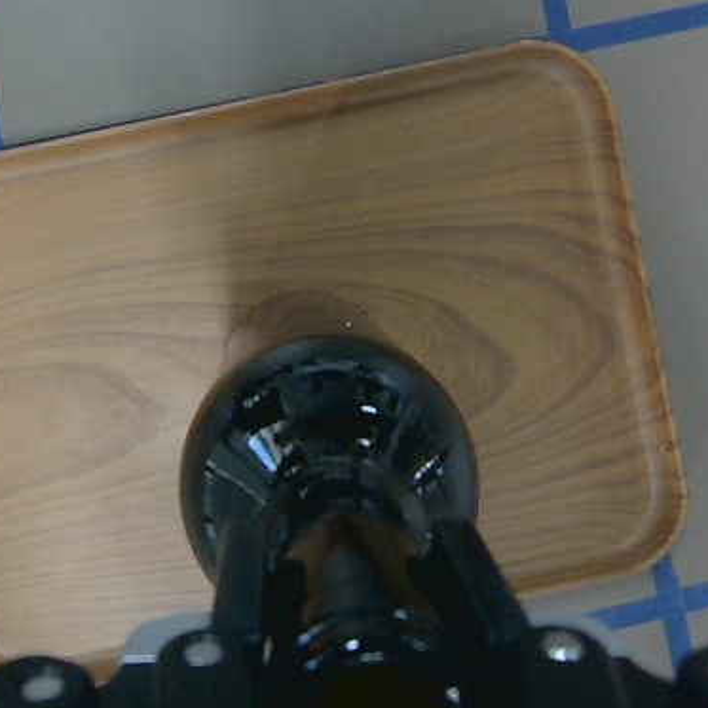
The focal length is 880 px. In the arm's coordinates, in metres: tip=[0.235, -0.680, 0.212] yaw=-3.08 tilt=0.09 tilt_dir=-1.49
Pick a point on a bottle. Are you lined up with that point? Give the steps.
Bottle: pixel (325, 456)
Going straight down, the gripper lands at: (350, 574)
Gap right in the image ≈ -0.003 m
Gap up in the image ≈ 0.015 m
Image right, in the arm's axes = (cos(yaw), sin(yaw)) = (cos(-3.08), sin(-3.08)) = (-0.998, -0.062)
Image up, in the arm's axes = (-sin(yaw), cos(yaw)) = (0.062, -0.998)
Move = gap right * image right + gap up * image up = -0.003 * (-0.998, -0.062) + 0.015 * (0.062, -0.998) = (0.004, -0.015) m
Target = tip + move = (0.235, -0.680) + (0.004, -0.015) = (0.239, -0.695) m
Length of the move = sqrt(0.004^2 + (-0.015)^2) = 0.016 m
Lined up (within 0.02 m)? 0.016 < 0.02, so yes
